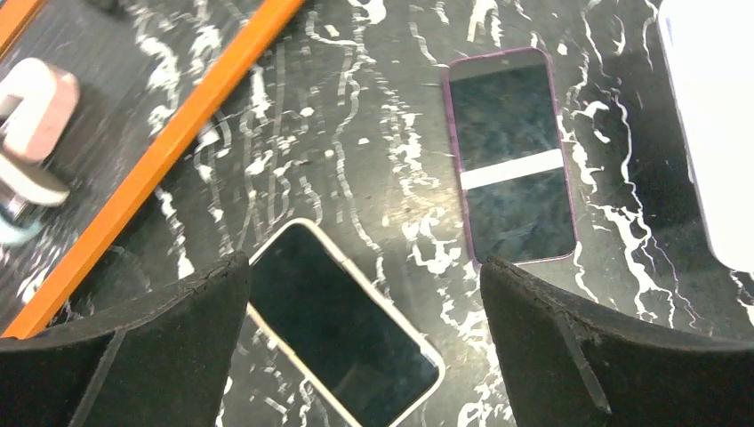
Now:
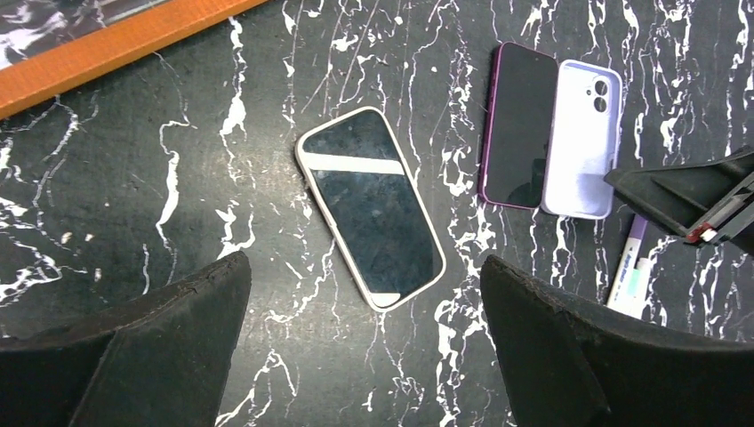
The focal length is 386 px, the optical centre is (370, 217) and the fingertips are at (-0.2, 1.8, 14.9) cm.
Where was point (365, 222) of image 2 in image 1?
[324, 343]
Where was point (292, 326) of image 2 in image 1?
out of view
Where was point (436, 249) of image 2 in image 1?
[419, 351]
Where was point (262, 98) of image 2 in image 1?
[202, 250]
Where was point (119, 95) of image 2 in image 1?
[103, 291]
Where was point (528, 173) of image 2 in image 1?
[539, 207]
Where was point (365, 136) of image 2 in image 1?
[296, 253]
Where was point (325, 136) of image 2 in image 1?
[257, 268]
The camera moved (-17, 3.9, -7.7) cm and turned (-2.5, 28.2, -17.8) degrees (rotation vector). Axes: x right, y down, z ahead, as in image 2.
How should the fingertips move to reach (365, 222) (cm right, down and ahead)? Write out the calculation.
Same point in image 1: (324, 343)
Lens distortion: small
With the camera's turn undone = (324, 343) rotated by (2.5, -28.2, 17.8) degrees = (59, 294)
Parallax in x = 59 − 365 = -306 px
Pixels from centre = 59 − 370 = -311 px
Depth = (focal length × move right − pixels from centre × move ahead) / parallax = (386 × (-17) − (-311) × (-7.7)) / (-306) = (-6562 − 2394.7) / (-306) = -8956.7 / (-306) = 29.3 cm
Right of the camera = (x − centre x) × depth / focal length = (365 − 370) × 29.3 / 386 = -0.4 cm
Down from the camera = (y − centre y) × depth / focal length = (222 − 217) × 29.3 / 386 = 0.4 cm
Offset = (right, down, depth) − fingertips = (-0.4, 0.4, 29.3) − (-0.2, 1.8, 14.9) = (-0.2, -1.4, 14.4) cm
Between the fingers? no
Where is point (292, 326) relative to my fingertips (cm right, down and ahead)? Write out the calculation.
Same point in image 1: out of view, so can't triangulate
Depth by eye ≈ 28.7 cm
Right of the camera = (x − centre x) × depth / focal length = (292 − 370) × 28.7 / 386 = -5.8 cm
Down from the camera = (y − centre y) × depth / focal length = (326 − 217) × 28.7 / 386 = 8.1 cm
Offset = (right, down, depth) − fingertips = (-5.8, 8.1, 28.7) − (-0.2, 1.8, 14.9) = (-5.6, 6.3, 13.8) cm
Between the fingers? no
